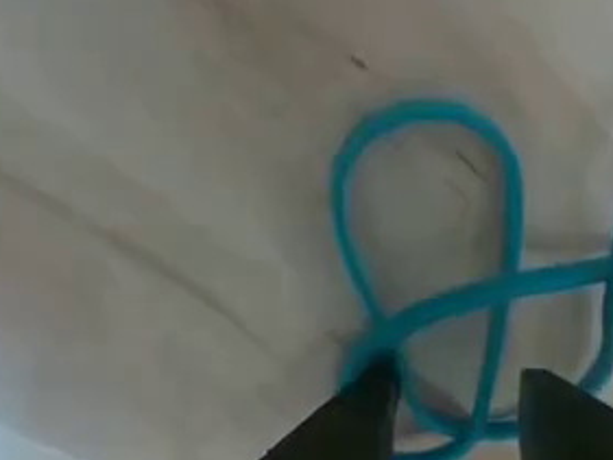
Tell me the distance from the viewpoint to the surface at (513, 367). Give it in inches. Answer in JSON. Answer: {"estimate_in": 4.1}
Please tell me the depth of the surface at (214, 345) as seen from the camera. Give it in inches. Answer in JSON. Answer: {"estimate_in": 3.9}
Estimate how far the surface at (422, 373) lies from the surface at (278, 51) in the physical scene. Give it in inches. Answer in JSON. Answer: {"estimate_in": 2.0}
